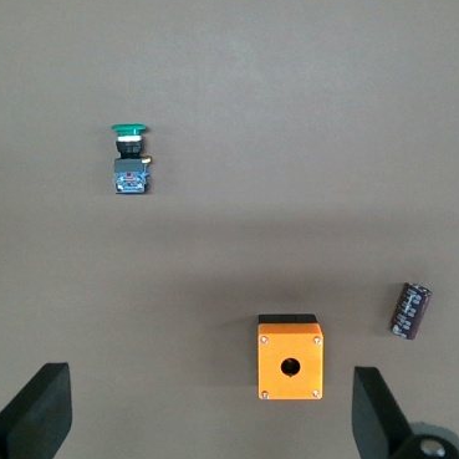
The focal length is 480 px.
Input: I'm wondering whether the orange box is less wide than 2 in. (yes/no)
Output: No
